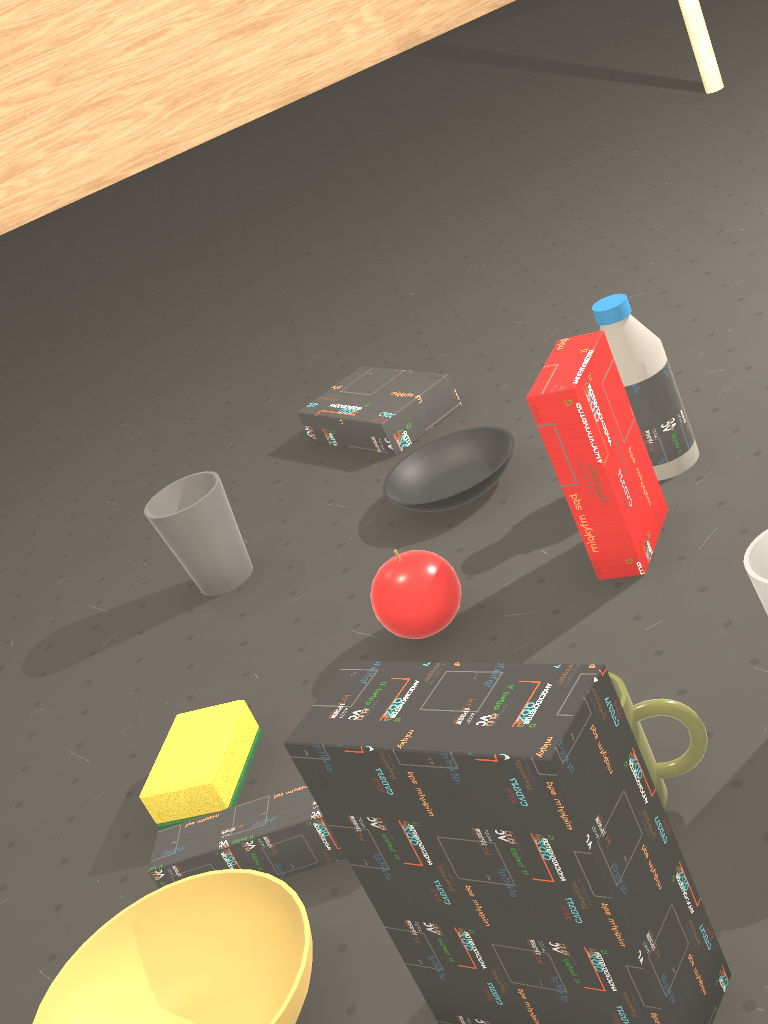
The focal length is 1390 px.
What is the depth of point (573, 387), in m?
1.012
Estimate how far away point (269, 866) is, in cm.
94.0
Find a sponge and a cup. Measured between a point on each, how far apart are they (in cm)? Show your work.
Sponge: at (201, 764), depth: about 103.7 cm
Cup: at (201, 532), depth: about 131.0 cm
Gap in the image plane: about 17.2 cm
Depth gap = 131.0 - 103.7 = 27.3 cm
Total distance = sqrt(gap in the image plane^2 + depth gap^2) = sqrt(17.2^2 + 27.3^2) = 32.3 cm
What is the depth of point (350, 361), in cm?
176.5
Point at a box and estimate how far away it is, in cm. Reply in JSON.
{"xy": [512, 842], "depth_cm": 64.6}
